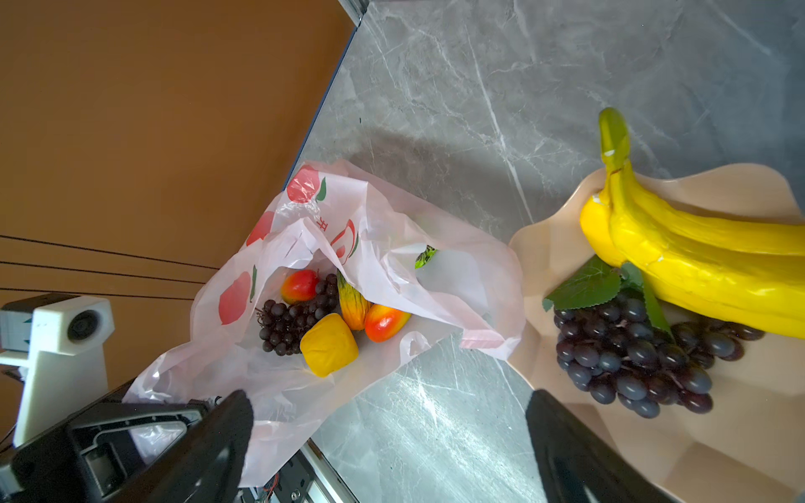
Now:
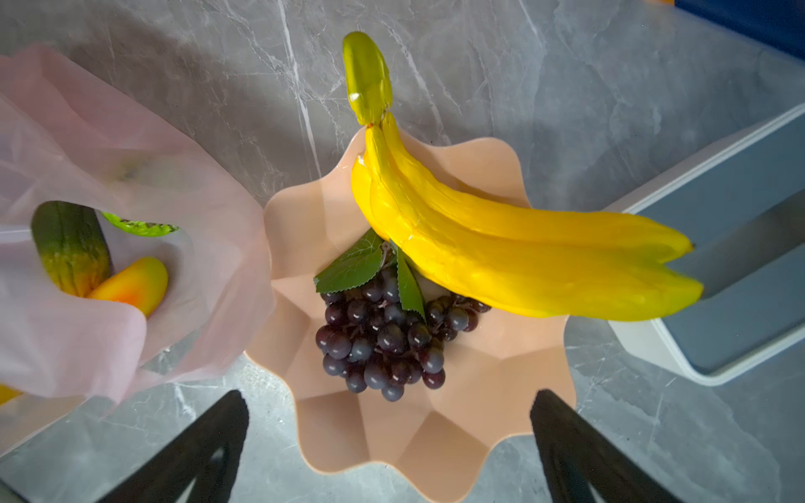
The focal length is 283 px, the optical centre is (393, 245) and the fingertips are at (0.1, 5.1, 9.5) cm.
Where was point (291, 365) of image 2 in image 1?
[533, 372]
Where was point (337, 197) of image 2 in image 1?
[563, 231]
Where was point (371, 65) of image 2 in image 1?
[619, 127]
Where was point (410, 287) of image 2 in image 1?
[654, 308]
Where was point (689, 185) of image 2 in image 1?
out of view
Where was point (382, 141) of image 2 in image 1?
[624, 181]
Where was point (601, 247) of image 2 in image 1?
out of view
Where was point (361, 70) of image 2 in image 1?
[614, 132]
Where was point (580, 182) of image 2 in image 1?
out of view
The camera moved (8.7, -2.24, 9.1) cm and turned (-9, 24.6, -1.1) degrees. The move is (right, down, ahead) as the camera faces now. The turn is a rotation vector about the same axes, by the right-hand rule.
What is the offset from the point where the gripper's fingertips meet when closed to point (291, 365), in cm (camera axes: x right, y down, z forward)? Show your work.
Same point in image 1: (533, 372)
Lens distortion: small
With the camera's turn undone = (533, 372) rotated by (9, -24.6, 1.1) degrees = (396, 313)
Shift in x = 396 - 291 = 105 px
Pixels from centre = 396 - 393 = 3 px
Depth = (focal length * move right - pixels from centre * move ahead) / shift = (283 * 8.7 - 3 * 9.1) / 105 = (2462.1 - 27.3) / 105 = 2434.8 / 105 = 23.2 cm
Right of the camera ~ -8.4 cm
Down from the camera ~ 9.1 cm
From the fingertips = (right, down, depth) - fingertips = (-8.4, 9.1, 23.2) - (0.1, 5.1, 9.5) = (-8.5, 4.0, 13.7) cm
Would the fingertips close on that exact spot? no
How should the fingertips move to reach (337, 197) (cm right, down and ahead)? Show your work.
Same point in image 1: (563, 231)
Lens distortion: small
With the camera's turn undone = (563, 231) rotated by (9, -24.6, 1.1) degrees = (427, 192)
Shift in x = 427 - 337 = 90 px
Pixels from centre = 427 - 393 = 34 px
Depth = (focal length * move right - pixels from centre * move ahead) / shift = (283 * 8.7 - 34 * 9.1) / 90 = (2462.1 - 309.4) / 90 = 2152.7 / 90 = 23.9 cm
Right of the camera ~ -4.8 cm
Down from the camera ~ -3.8 cm
From the fingertips = (right, down, depth) - fingertips = (-4.8, -3.8, 23.9) - (0.1, 5.1, 9.5) = (-4.9, -8.9, 14.4) cm
Would the fingertips close on that exact spot? no
